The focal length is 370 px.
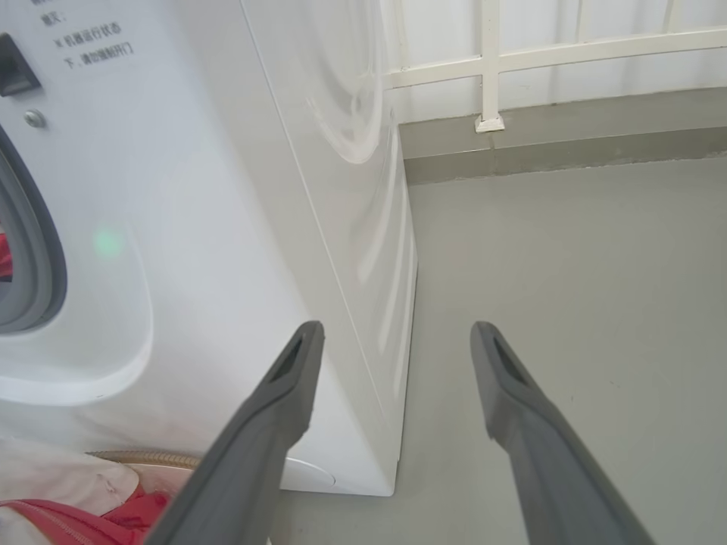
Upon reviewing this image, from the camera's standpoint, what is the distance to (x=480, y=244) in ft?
2.36

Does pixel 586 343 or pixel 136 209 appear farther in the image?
pixel 586 343

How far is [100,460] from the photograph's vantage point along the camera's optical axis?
1.238ft

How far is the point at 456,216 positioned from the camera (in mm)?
803

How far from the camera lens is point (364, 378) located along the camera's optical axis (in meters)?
0.31

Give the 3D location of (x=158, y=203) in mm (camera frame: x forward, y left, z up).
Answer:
(168, 91, 31)

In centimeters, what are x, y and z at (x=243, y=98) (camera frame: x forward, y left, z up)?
(15.1, 4.8, 7.0)

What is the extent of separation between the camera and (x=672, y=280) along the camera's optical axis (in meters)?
0.55

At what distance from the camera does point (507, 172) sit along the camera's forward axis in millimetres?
875

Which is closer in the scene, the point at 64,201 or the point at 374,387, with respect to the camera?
the point at 64,201

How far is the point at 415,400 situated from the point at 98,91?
18.81 inches

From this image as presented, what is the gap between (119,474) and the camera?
0.38 metres

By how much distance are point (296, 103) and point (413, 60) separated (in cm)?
82.5

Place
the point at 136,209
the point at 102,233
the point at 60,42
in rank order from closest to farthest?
the point at 60,42
the point at 136,209
the point at 102,233

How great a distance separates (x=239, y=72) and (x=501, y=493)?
462 millimetres

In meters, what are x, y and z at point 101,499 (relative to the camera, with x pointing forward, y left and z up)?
(0.361, 0.255, -0.221)

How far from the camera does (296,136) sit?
197 millimetres

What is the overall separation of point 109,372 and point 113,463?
0.447 feet

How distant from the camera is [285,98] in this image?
18.5 centimetres

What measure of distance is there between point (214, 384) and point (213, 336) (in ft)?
0.21

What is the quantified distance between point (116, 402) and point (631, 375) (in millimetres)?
587

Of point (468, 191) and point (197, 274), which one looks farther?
point (468, 191)

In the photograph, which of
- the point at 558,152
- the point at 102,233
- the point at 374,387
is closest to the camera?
the point at 102,233
